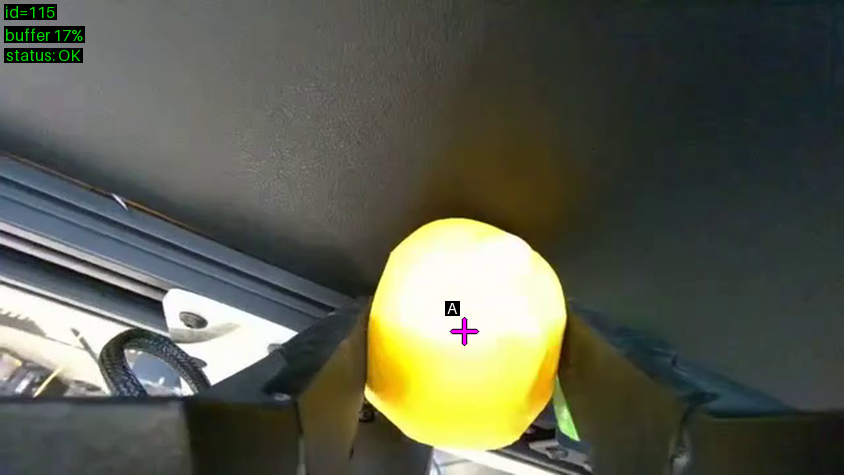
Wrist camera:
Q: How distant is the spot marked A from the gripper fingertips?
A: About 2.2 cm.
